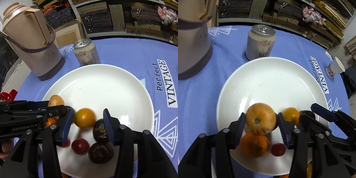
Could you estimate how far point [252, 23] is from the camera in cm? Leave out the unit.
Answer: 84.4
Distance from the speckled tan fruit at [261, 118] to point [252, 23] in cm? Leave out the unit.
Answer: 118.3
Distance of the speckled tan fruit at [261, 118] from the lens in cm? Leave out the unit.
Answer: 10.4
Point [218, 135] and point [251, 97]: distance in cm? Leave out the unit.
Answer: 11.3
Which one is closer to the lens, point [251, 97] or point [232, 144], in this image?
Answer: point [232, 144]
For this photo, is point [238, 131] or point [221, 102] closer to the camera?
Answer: point [238, 131]
